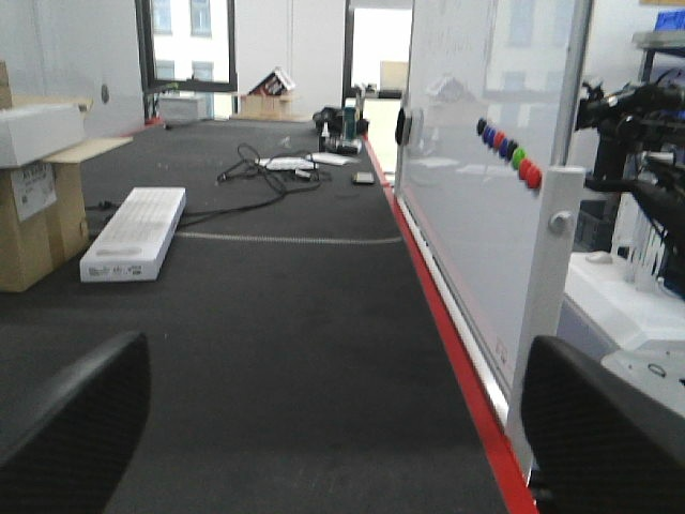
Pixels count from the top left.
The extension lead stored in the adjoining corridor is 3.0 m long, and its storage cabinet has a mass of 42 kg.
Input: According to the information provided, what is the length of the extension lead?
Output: It is 3.0 m.
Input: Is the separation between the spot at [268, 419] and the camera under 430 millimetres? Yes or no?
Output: No.
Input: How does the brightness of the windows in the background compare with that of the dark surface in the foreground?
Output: The windows are much brighter than the dark surface in the foreground.
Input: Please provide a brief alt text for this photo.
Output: A dark surface with a red edge holds boxes and cables beside a white panel bearing a row of colourful round objects.
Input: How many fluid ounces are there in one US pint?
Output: There are 16 US fluid ounces in one US pint.
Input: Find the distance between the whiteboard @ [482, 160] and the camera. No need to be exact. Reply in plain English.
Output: The distance between the lens and the whiteboard @ [482, 160] is 833 millimetres.
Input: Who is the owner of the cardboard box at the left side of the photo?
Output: The photo does not show who owns the cardboard box, so I cannot tell.
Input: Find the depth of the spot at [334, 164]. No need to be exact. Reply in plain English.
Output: In camera coordinates, the spot at [334, 164] has a depth of 2210 millimetres.
